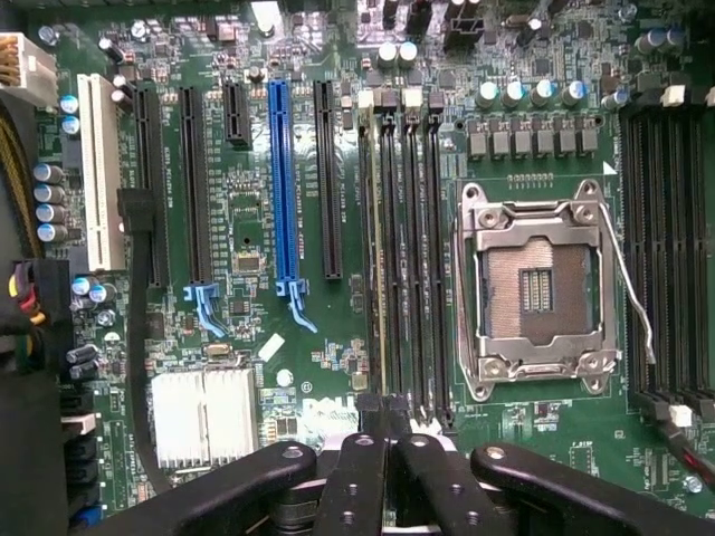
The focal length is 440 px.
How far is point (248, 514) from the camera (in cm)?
8.8
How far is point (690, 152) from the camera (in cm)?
20.7
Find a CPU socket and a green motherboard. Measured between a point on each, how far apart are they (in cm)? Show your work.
CPU socket: pixel (534, 261), depth: about 20.7 cm
Green motherboard: pixel (381, 340), depth: about 20.7 cm
Gap across the image: about 8.1 cm
Depth gap = 20.7 - 20.7 = 0.0 cm
Distance = sqrt(gap across the image^2 + depth gap^2) = sqrt(8.1^2 + 0.0^2) = 8.1 cm
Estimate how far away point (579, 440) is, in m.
0.213
